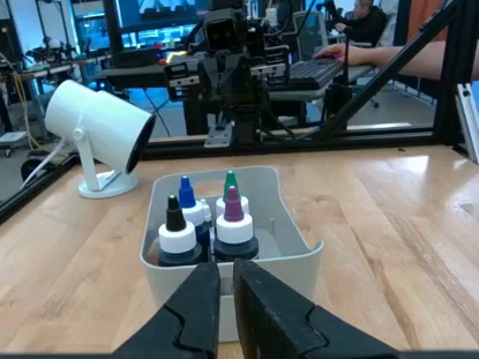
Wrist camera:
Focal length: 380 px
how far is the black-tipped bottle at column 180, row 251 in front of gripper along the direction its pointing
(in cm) approximately 15.5cm
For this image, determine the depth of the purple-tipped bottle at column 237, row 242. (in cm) approximately 28.3cm
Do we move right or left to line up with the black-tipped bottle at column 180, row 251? left
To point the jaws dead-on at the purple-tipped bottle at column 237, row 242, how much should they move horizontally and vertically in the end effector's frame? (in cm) right 2.7cm and down 6.9cm
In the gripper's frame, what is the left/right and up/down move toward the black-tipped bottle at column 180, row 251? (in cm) left 1.6cm and down 7.3cm
